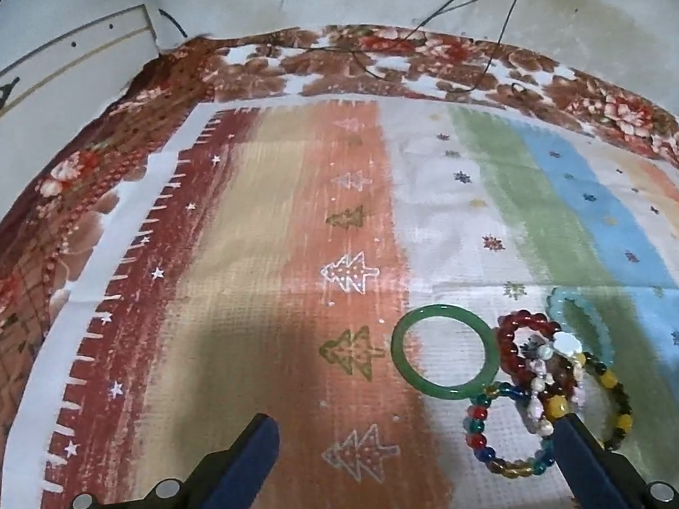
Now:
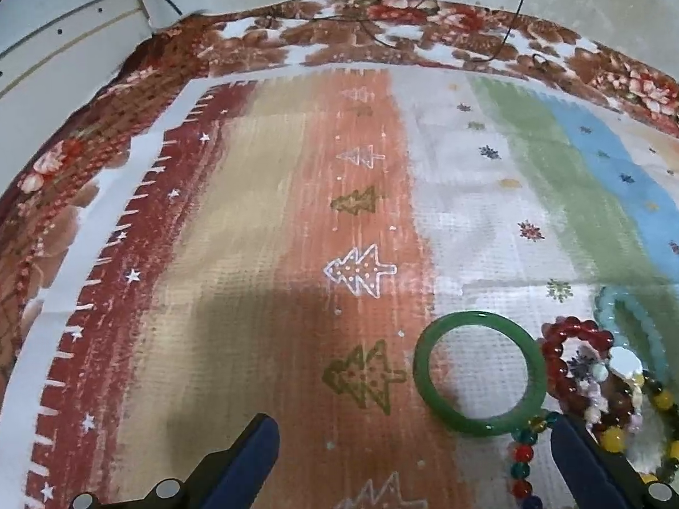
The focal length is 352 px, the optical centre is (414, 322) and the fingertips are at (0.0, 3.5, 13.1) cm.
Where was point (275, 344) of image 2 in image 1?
[281, 327]
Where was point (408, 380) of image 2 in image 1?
[386, 356]
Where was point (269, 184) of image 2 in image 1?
[274, 202]
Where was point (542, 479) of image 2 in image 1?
[496, 435]
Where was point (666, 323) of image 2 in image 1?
[615, 318]
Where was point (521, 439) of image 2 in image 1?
[477, 403]
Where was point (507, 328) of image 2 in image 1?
[469, 319]
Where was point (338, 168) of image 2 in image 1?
[332, 190]
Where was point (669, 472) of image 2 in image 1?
[615, 439]
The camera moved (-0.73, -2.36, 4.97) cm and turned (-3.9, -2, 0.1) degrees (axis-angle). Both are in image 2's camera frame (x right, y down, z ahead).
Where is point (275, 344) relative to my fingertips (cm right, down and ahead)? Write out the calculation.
In image 1: (281, 327)
Lens distortion: small
Without the rotation = (281, 327) rotated by (3.9, 2, -0.1) degrees = (295, 303)
Disparity in y = 303 - 344 = -41 px
Pixels from centre = 303 - 322 = -19 px
Depth = (focal length * move down - pixels from centre * move ahead) / disparity = (352 * (-2.36) - (-19) * 4.97) / (-41) = (-830.72 - (-94.43)) / (-41) = -736.29 / (-41) = 18.0 cm
Right of the camera: about -7.5 cm
Down from the camera: about 1.2 cm
Offset = (right, down, depth) - fingertips = (-7.5, 1.2, 18.0) - (0.0, 3.5, 13.1) = (-7.5, -2.3, 4.9) cm
Is that point where the fingertips would close? no
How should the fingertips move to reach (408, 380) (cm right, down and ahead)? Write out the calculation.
In image 1: (386, 356)
Lens distortion: small
Without the rotation = (386, 356) rotated by (3.9, 2, -0.1) degrees = (398, 332)
Disparity in y = 332 - 380 = -48 px
Pixels from centre = 332 - 322 = 10 px
Depth = (focal length * move down - pixels from centre * move ahead) / disparity = (352 * (-2.36) - 10 * 4.97) / (-48) = (-830.72 - 49.7) / (-48) = -880.42 / (-48) = 18.3 cm
Right of the camera = (x - centre x) * depth / focal length = (408 - 414) * 18.3 / 352 = -0.3 cm
Down from the camera = (y - centre y) * depth / focal length = (380 - 322) * 18.3 / 352 = 3.0 cm
Offset = (right, down, depth) - fingertips = (-0.3, 3.0, 18.3) - (0.0, 3.5, 13.1) = (-0.3, -0.5, 5.2) cm
Is that point where the fingertips would close? no
